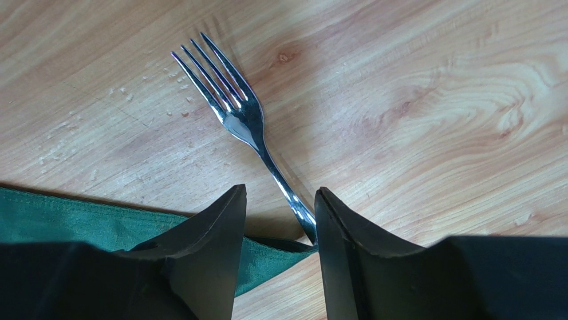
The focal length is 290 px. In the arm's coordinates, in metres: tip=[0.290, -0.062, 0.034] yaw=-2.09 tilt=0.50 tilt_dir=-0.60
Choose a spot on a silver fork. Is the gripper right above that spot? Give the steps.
Silver fork: at (233, 110)
Spot straight below the gripper: (278, 175)
Offset right in the image ≈ -0.023 m
Offset up in the image ≈ 0.040 m
Image right, in the arm's axes = (cos(yaw), sin(yaw)) = (cos(-2.09), sin(-2.09)) = (-0.496, -0.868)
Image up, in the arm's axes = (-sin(yaw), cos(yaw)) = (0.868, -0.496)
Move = offset right × image right + offset up × image up = -0.023 × (-0.496, -0.868) + 0.040 × (0.868, -0.496) = (0.046, 0.000) m
Goal = tip + move = (0.290, -0.062) + (0.046, 0.000) = (0.336, -0.062) m
Distance to move = √(0.046² + 0.000²) = 0.046 m
Lined up (within 0.02 m)? 0.046 ≥ 0.02, so no
